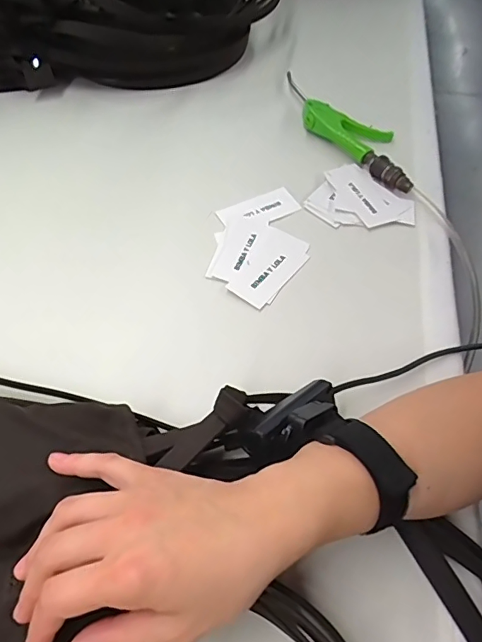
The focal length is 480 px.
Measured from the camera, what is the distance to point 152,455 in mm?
308

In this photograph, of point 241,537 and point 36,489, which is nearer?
point 241,537

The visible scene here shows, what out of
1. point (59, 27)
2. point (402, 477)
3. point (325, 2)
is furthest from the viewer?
point (325, 2)

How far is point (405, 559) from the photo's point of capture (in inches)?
11.70

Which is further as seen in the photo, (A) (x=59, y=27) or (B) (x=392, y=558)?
(A) (x=59, y=27)

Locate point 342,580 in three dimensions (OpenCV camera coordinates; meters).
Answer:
(0.064, 0.162, 0.298)

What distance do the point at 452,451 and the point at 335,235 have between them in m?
0.272

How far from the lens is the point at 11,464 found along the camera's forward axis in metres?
0.289

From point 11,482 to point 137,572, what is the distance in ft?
0.369

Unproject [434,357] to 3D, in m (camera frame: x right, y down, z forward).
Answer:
(0.161, 0.031, 0.397)

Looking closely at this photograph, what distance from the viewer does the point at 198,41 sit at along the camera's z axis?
647 millimetres

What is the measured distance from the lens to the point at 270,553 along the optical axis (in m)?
0.238

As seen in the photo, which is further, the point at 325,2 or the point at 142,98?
the point at 325,2

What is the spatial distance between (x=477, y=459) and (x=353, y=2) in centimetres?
89.8

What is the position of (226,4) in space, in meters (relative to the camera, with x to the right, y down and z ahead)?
(-0.023, -0.484, 0.731)

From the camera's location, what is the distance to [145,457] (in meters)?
0.307

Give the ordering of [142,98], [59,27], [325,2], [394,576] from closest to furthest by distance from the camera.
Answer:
[394,576] → [59,27] → [142,98] → [325,2]

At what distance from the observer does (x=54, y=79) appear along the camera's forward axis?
2.071 feet

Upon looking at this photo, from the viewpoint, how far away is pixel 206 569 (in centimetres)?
22.8

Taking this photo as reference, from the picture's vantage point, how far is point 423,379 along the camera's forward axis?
390 mm

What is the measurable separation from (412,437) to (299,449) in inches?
2.61

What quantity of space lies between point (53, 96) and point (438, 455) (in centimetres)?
65.9

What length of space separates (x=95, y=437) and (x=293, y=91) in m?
0.564
